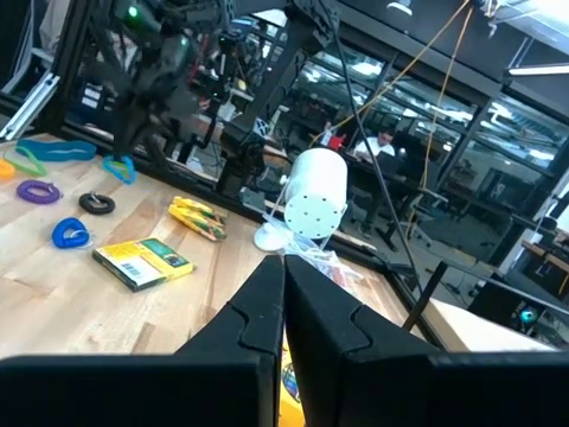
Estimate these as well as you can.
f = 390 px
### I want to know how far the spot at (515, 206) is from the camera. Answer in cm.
about 407.3 cm

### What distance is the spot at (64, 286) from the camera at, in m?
about 0.351 m

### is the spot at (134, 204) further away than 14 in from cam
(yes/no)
yes

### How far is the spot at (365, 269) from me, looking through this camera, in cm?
about 81.3 cm

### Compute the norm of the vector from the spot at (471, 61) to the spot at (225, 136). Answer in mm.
about 3827 mm

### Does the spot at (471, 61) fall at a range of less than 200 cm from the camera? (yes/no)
no

